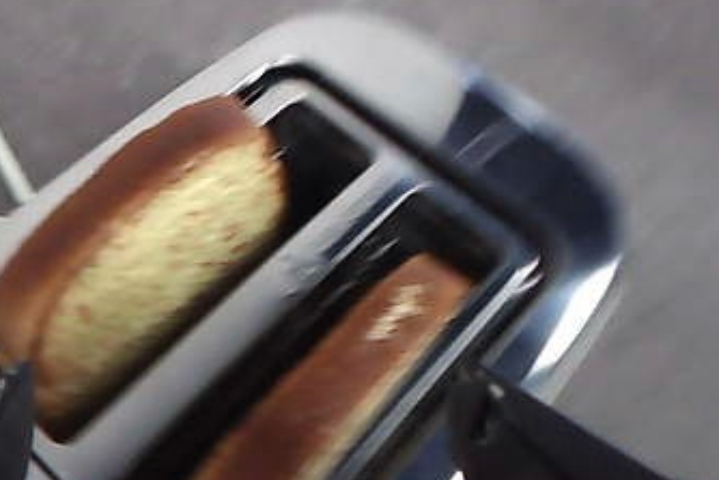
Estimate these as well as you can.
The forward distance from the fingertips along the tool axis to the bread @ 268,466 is 3.8in.
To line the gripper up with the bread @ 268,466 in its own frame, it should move 0.2in right and 3.2in down.
